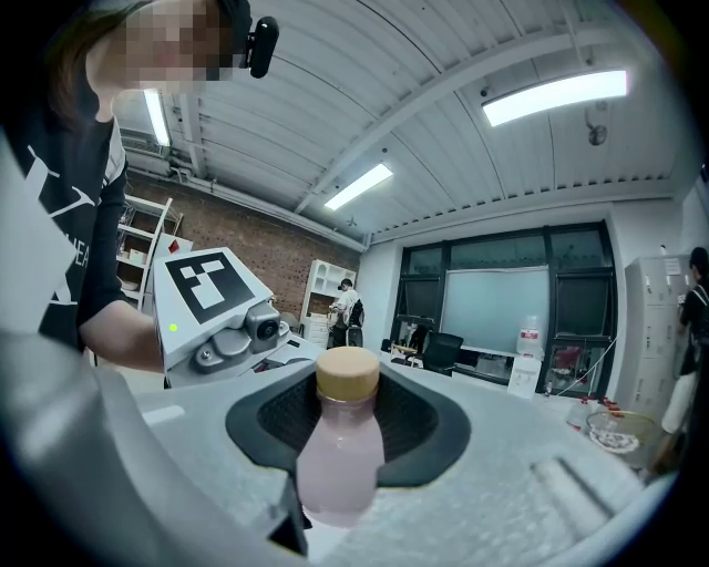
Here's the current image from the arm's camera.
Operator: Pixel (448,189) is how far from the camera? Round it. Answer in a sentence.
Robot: The depth is 2.0 metres.
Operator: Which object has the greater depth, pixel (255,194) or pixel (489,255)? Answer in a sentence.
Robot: That's pixel (255,194).
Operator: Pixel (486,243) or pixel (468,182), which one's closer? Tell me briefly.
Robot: Looks like pixel (468,182).
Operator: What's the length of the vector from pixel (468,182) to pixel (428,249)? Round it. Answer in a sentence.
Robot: My estimate is 1.6 metres.
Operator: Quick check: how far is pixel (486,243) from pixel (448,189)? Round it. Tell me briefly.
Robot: Just about 1.1 metres.
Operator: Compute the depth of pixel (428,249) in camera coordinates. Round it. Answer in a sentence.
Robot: I'd say 3.2 metres.
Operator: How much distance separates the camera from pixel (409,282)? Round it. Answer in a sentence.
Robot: I'd estimate 3.3 metres.
